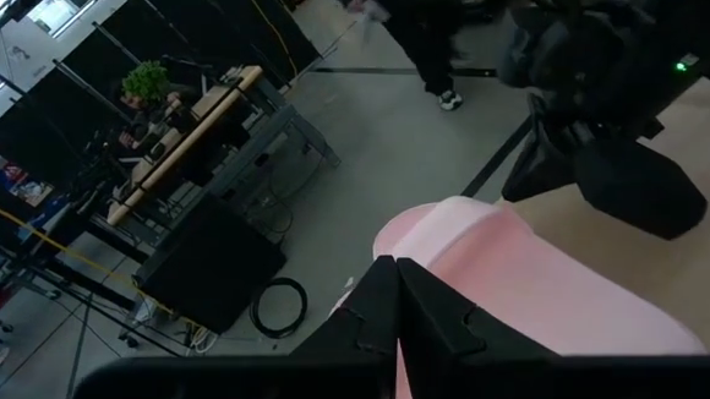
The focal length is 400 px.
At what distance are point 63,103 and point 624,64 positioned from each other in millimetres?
4071

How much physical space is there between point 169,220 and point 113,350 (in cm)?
107.1

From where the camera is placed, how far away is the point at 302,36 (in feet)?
14.048

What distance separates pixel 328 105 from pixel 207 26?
58.25 inches

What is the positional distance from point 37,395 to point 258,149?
100.14 inches

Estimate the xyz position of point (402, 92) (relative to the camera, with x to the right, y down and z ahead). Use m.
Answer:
(0.339, -0.768, 2.862)

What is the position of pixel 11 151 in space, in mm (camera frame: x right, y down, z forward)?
(-2729, -383, 3162)

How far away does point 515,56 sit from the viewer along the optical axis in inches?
8.73

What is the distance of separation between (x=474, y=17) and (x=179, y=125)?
2250 mm

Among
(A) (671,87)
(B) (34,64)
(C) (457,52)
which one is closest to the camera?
(A) (671,87)

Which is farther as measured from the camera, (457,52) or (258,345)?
(457,52)

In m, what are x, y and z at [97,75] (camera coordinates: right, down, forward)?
(-2.261, -1.089, 3.500)

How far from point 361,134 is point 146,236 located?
5.007 feet

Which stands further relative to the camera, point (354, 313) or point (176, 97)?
point (176, 97)

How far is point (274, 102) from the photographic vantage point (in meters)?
2.480

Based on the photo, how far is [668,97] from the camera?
0.219 metres

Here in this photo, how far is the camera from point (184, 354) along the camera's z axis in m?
2.222

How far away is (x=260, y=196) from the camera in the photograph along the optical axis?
299.3 centimetres

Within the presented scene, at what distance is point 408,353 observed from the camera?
3.48 inches

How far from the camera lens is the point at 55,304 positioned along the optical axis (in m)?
3.733

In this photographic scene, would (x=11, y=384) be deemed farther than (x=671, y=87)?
Yes

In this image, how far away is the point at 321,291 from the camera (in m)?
1.951

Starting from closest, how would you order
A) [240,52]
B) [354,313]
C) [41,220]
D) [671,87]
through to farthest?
[354,313]
[671,87]
[41,220]
[240,52]
